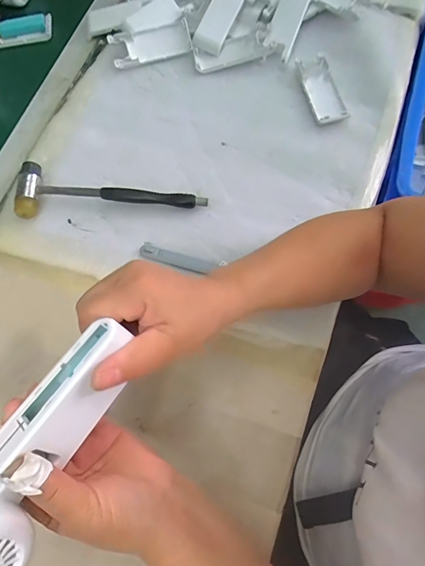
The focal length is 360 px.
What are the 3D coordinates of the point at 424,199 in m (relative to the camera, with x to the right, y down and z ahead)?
(0.187, -0.074, 0.315)

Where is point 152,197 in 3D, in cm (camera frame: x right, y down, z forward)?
(-6.7, -9.7, 40.3)

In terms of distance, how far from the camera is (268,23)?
1.522ft

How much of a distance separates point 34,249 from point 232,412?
0.280 meters

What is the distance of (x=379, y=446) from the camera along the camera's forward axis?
284 mm

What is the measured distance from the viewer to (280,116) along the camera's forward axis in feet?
1.468

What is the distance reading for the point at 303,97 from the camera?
0.447 m

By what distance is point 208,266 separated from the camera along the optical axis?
39.0 centimetres

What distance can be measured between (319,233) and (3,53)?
0.535 meters

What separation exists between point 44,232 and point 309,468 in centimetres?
40.7

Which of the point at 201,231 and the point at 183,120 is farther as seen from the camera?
the point at 183,120

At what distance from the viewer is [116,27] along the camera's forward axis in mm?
484

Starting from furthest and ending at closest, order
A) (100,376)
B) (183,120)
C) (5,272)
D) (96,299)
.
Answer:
(183,120), (5,272), (96,299), (100,376)

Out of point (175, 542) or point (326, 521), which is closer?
point (175, 542)

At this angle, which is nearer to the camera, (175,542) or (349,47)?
(175,542)

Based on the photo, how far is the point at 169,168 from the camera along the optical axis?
0.438m

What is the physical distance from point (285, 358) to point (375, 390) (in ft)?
0.426

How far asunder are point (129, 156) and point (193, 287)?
258mm

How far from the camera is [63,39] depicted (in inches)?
20.26

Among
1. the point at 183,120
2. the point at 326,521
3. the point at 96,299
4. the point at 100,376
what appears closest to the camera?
the point at 100,376

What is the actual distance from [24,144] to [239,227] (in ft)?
0.944

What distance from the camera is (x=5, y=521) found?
0.189 meters

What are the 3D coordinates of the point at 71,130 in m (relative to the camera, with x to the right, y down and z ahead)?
(-0.178, -0.192, 0.451)
